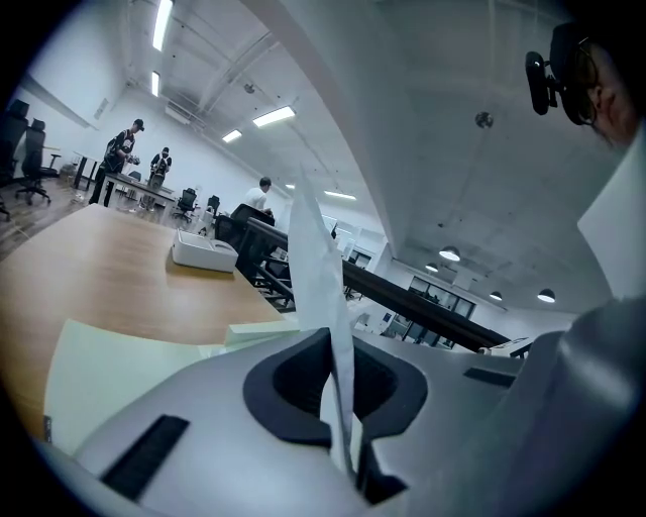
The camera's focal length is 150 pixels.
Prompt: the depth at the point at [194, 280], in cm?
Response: In this image, the depth of the point at [194, 280] is roughly 41.1 cm.

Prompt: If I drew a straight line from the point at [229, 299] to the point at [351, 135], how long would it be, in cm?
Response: Measured in 3D, the distance from the point at [229, 299] to the point at [351, 135] is 165.2 cm.

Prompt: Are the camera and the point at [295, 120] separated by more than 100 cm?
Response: Yes

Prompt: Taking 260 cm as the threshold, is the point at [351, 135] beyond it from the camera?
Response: No

